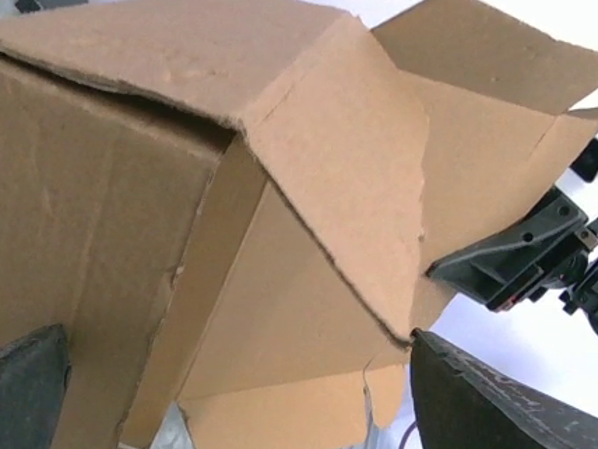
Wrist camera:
(1) Tell me how far into the scene the spot at [478, 221] sits, measured from the camera.
Solution: The spot at [478, 221] is at a depth of 43.4 centimeters.
(2) Which one is deeper in the image, the spot at [472, 143] or the spot at [594, 34]?
Solution: From the camera's viewpoint, the farther of the spot at [594, 34] and the spot at [472, 143] is the spot at [594, 34].
(3) Camera distance of the box at [130, 207]?
Solution: Along the camera's viewing axis, the box at [130, 207] is 13.1 centimeters out.
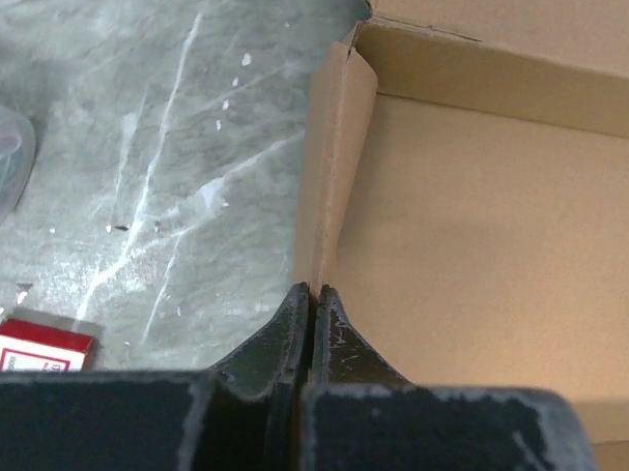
(4) Tell me how far into the scene the spot at [573, 156] sits, measured from the camera.
Solution: The spot at [573, 156] is at a depth of 22.1 centimeters.
(5) Which one is deeper in the image, the spot at [117, 121] or the spot at [215, 330]?
Solution: From the camera's viewpoint, the farther of the spot at [215, 330] and the spot at [117, 121] is the spot at [215, 330].
(6) Camera distance of the spot at [457, 311]?
Solution: Along the camera's viewing axis, the spot at [457, 311] is 22.5 centimeters out.
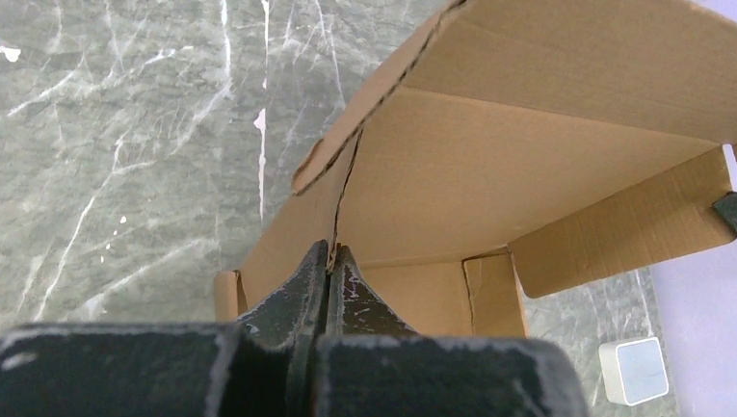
(7) Tell me how far into the scene the pale tray at [634, 369] sits, measured from the camera.
Solution: The pale tray at [634, 369] is at a depth of 52.9 centimeters.
(8) Which one is deeper in the image, the spot at [696, 23] or the spot at [286, 296]?
Solution: From the camera's viewpoint, the farther of the spot at [286, 296] and the spot at [696, 23] is the spot at [696, 23].
(9) Camera distance of the spot at [196, 219]?
Solution: Along the camera's viewing axis, the spot at [196, 219] is 31.3 centimeters out.
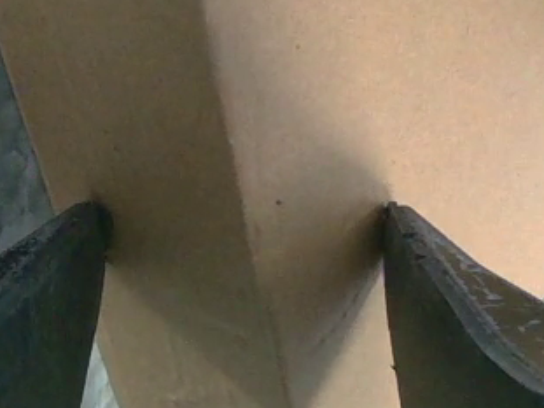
(10) Tell me how far into the scene the spot at [373, 260] sits, measured from the camera.
Solution: The spot at [373, 260] is at a depth of 15.1 centimeters.
(11) Which one is deeper in the image, the spot at [273, 198] or the spot at [536, 44]?
Solution: From the camera's viewpoint, the farther of the spot at [536, 44] and the spot at [273, 198] is the spot at [536, 44].
(12) Camera distance of the spot at [376, 25]?
Solution: Along the camera's viewing axis, the spot at [376, 25] is 13.5 centimeters out.
